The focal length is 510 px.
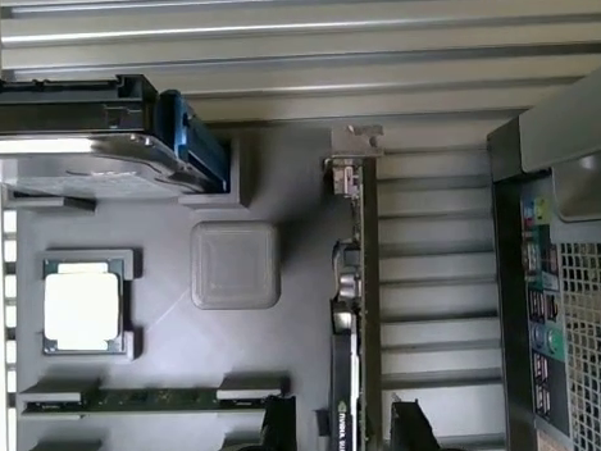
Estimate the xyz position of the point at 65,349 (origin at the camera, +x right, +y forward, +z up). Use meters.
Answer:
(-0.135, 0.290, -0.071)

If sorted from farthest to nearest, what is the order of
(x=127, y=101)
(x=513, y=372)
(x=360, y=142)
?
(x=513, y=372) > (x=360, y=142) > (x=127, y=101)

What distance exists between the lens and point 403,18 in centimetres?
31.6

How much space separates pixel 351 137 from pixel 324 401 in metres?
0.180

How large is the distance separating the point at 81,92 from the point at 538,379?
26.9 cm

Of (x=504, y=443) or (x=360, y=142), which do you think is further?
(x=504, y=443)

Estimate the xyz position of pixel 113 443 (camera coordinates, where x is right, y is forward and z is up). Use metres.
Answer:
(-0.111, 0.299, -0.130)

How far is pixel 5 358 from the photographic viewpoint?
0.308 meters

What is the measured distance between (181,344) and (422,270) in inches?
6.01

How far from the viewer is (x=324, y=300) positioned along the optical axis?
30.4 cm

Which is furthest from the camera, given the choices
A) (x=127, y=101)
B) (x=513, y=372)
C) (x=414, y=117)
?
(x=414, y=117)

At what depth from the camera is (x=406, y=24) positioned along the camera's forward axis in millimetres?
316

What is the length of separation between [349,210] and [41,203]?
172 millimetres

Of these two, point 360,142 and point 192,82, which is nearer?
point 360,142

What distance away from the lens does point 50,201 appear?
10.52 inches

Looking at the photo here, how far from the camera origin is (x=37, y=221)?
0.304 m

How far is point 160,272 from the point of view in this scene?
0.994 feet

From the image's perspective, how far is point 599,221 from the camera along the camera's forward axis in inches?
8.47

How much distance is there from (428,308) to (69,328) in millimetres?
212

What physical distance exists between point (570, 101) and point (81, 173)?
0.204 meters

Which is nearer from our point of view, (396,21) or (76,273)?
(76,273)

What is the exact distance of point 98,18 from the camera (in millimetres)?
316

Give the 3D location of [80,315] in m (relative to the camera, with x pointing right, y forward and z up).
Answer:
(-0.126, 0.288, -0.052)
